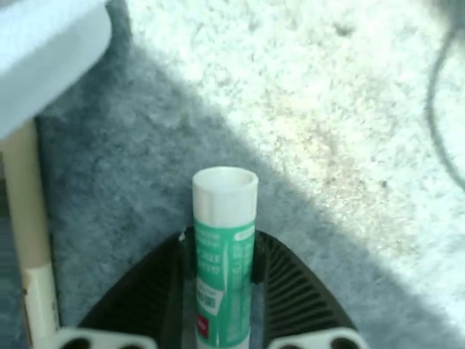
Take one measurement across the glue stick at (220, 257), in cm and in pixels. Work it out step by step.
Physical span ≈ 1.9 cm
Edges: (197, 257), (252, 257)
Span in pixels = 252 − 197 = 55 px
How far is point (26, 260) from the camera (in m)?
0.12
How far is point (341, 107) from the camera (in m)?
0.12
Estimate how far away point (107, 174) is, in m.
0.12
